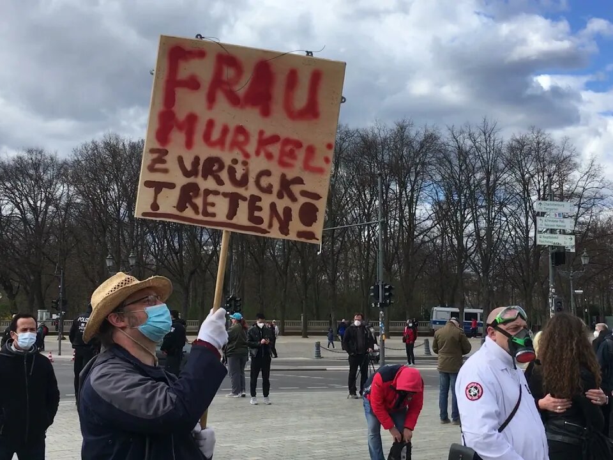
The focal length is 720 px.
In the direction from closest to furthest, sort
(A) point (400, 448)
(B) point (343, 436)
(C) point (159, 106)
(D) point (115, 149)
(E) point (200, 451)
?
(E) point (200, 451)
(C) point (159, 106)
(A) point (400, 448)
(B) point (343, 436)
(D) point (115, 149)

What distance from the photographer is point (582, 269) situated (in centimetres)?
5363

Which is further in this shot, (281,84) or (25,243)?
(25,243)

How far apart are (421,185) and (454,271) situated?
8323 mm

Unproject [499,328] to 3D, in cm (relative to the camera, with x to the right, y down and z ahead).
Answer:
(107, 55, 402)

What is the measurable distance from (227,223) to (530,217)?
55.2 metres

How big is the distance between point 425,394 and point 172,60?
14842mm

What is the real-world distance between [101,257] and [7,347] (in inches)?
2063

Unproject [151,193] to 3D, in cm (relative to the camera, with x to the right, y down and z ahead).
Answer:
(-79, -19, 363)

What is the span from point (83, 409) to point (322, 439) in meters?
8.15

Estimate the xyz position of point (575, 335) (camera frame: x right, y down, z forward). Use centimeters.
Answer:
(176, 69, 477)

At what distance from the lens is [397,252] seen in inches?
2333

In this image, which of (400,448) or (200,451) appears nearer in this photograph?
(200,451)

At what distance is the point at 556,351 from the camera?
4763mm

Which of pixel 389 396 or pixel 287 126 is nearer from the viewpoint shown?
pixel 287 126

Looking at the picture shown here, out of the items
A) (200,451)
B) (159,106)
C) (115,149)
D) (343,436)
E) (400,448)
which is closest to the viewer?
(200,451)

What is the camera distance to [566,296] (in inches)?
2370

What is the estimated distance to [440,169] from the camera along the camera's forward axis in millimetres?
57953

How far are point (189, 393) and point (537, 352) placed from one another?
307 cm

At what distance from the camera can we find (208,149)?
12.2 feet

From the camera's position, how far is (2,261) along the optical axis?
5828cm

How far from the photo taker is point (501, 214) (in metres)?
56.8

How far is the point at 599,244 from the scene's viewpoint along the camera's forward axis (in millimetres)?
55850
